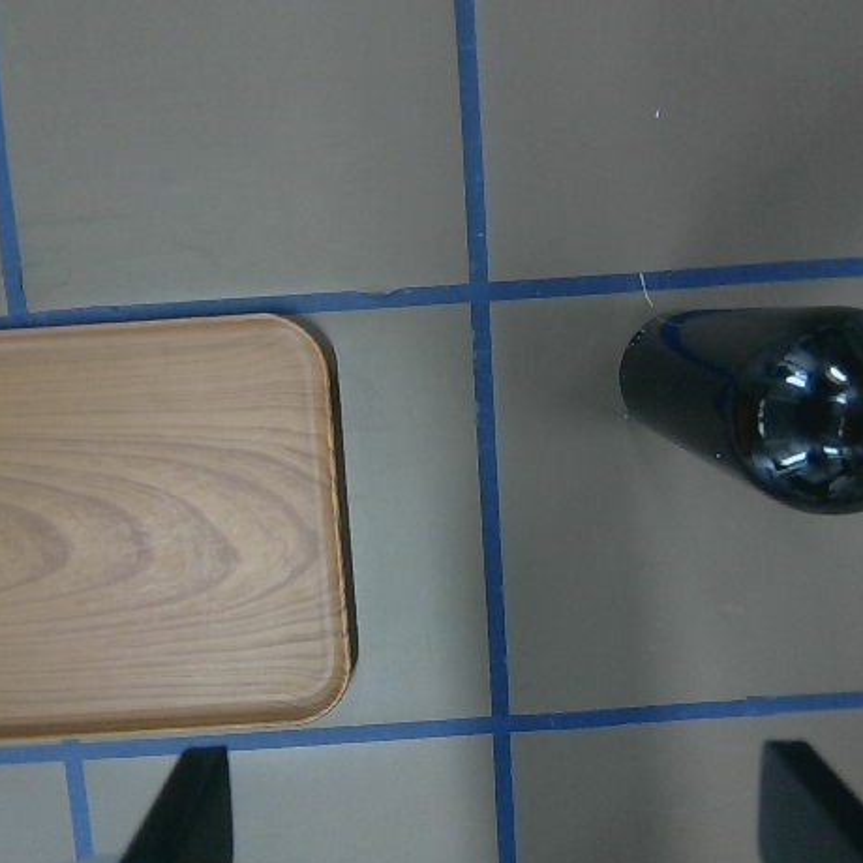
Operator: What sign is the held bottle seen at x=792, y=411's horizontal offset from centre if leftward counts as positive, negative or positive?
Robot: Negative.
Operator: Between saying the tray seen at x=60, y=526 is on the photo's right and saying it is on the photo's left, which is the mistake, the first or the second?
Robot: The first.
